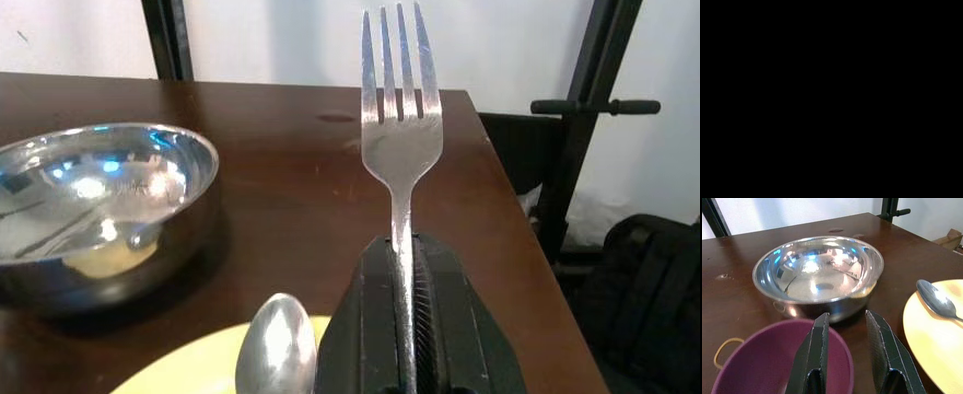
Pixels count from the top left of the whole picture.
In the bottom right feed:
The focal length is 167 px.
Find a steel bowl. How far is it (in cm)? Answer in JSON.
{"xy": [818, 276], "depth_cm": 29.6}
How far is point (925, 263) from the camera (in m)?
0.349
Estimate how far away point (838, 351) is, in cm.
15.0
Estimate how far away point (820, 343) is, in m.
0.077
